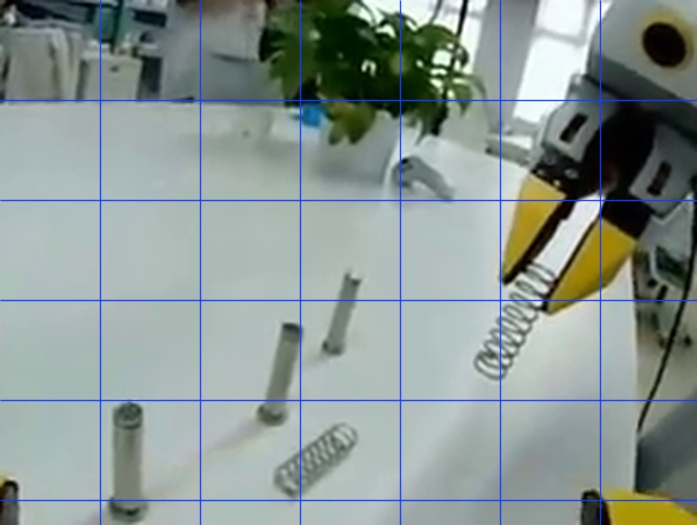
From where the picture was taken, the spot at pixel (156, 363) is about 0.293 meters away.
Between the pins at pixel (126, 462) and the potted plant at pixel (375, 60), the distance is 0.791 meters.
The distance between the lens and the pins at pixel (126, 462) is 0.176 meters.
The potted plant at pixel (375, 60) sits 0.835 meters from the camera.
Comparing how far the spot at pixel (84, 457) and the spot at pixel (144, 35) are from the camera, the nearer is the spot at pixel (84, 457).
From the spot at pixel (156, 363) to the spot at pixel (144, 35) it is 4.892 meters.
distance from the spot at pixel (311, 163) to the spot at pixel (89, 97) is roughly 2.392 meters
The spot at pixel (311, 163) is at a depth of 0.936 meters.
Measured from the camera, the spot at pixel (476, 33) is 4.864 meters away.
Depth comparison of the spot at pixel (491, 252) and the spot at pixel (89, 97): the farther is the spot at pixel (89, 97).
